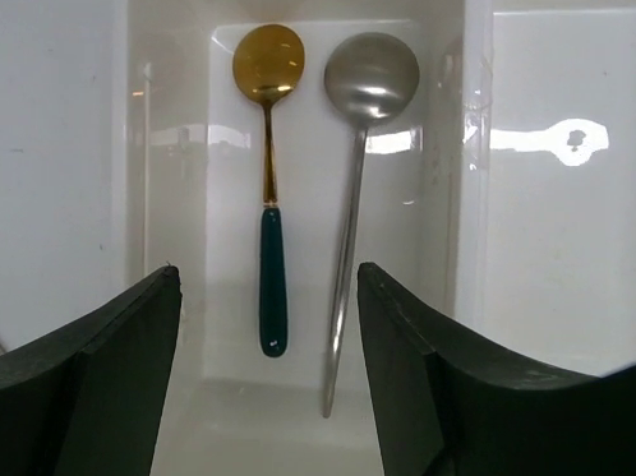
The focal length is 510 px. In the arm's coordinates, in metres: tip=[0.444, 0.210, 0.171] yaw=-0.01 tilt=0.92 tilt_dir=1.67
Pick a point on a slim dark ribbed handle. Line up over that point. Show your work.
Slim dark ribbed handle: at (273, 273)
Going straight down, the gripper lands at: (312, 253)
Error right in the image ≈ -0.020 m
Error up in the image ≈ -0.011 m
Image right, in the arm's axes = (cos(yaw), sin(yaw)) = (cos(-0.01), sin(-0.01)) = (1.000, -0.010)
Image up, in the arm's axes = (-sin(yaw), cos(yaw)) = (0.010, 1.000)
Move = error right × image right + error up × image up = -0.020 × (1.000, -0.010) + (-0.011) × (0.010, 1.000) = (-0.020, -0.011) m
New position = tip + move = (0.444, 0.210) + (-0.020, -0.011) = (0.424, 0.199) m
Distance to move = √((-0.020)² + (-0.011)²) = 0.023 m
Lined up before the move (within 0.02 m)? 0.023 ≥ 0.02, so no
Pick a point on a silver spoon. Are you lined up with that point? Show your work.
Silver spoon: at (373, 72)
Going straight down, the gripper lands at: (312, 253)
Error right in the image ≈ 0.035 m
Error up in the image ≈ 0.094 m
Image right, in the arm's axes = (cos(yaw), sin(yaw)) = (cos(-0.01), sin(-0.01)) = (1.000, -0.010)
Image up, in the arm's axes = (-sin(yaw), cos(yaw)) = (0.010, 1.000)
Move = error right × image right + error up × image up = 0.035 × (1.000, -0.010) + 0.094 × (0.010, 1.000) = (0.036, 0.094) m
New position = tip + move = (0.444, 0.210) + (0.036, 0.094) = (0.480, 0.304) m
Distance to move = √(0.036² + 0.094²) = 0.101 m
Lined up (within 0.02 m)? 0.101 ≥ 0.02, so no
